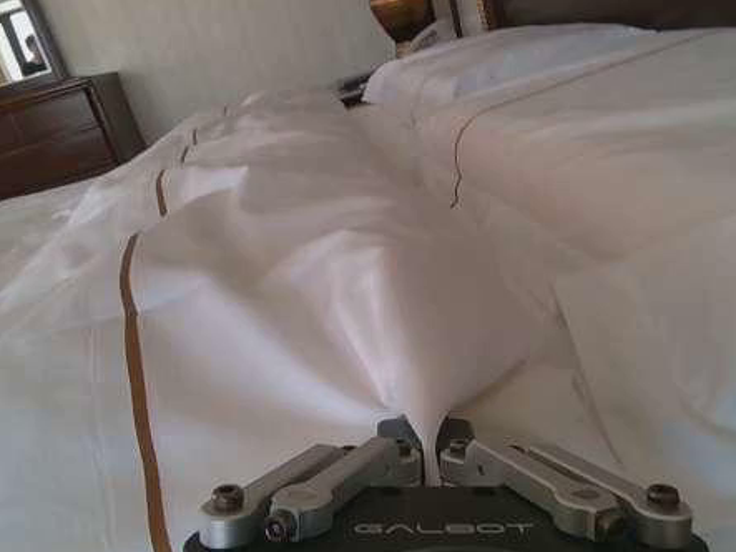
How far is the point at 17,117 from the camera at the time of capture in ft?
9.89

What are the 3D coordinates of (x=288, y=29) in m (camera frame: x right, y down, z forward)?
(-0.421, -1.311, 3.461)

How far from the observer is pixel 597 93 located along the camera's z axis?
0.61 metres

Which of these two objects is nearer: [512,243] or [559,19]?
[512,243]

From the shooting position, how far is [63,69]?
3388 millimetres

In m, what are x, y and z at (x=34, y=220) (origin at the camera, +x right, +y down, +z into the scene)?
(-0.608, -0.102, 1.199)

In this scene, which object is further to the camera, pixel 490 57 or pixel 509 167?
pixel 490 57

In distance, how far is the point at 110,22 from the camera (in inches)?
132.19

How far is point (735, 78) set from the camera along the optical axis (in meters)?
0.51

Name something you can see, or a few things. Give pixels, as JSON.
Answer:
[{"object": "white duvet", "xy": [366, 278]}]

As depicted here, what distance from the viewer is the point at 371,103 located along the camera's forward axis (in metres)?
1.73

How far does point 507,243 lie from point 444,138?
23.4 cm

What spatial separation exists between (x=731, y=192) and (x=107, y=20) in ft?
11.85

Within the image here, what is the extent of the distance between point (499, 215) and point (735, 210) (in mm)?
287

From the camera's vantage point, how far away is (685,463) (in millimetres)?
286

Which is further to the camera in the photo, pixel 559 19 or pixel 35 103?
pixel 35 103

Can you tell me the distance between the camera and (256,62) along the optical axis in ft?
11.48

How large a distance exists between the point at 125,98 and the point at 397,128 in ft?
8.57
